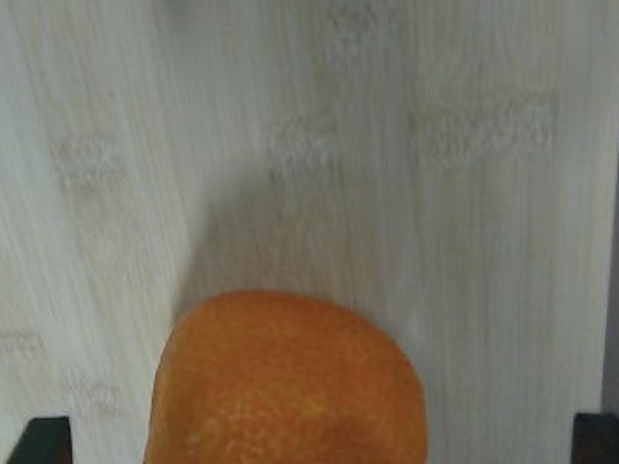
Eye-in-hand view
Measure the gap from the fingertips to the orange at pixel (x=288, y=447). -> 0.027 m.
